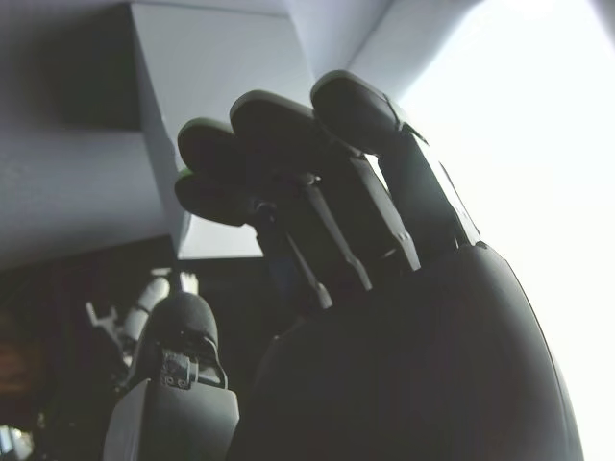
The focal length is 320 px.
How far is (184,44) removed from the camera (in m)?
0.255

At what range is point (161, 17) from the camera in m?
0.253

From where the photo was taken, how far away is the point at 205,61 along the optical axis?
25.9 centimetres

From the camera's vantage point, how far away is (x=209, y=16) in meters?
0.272

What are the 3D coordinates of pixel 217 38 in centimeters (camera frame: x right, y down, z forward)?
(-9.6, -17.8, 27.1)

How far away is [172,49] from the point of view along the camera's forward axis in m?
0.250

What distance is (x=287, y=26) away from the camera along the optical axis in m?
0.311

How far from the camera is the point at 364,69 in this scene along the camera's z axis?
39.7cm

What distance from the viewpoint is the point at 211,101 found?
0.828 ft

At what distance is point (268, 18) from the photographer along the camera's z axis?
0.990 ft

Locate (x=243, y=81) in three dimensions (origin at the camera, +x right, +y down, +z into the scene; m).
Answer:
(-0.074, -0.141, 0.272)
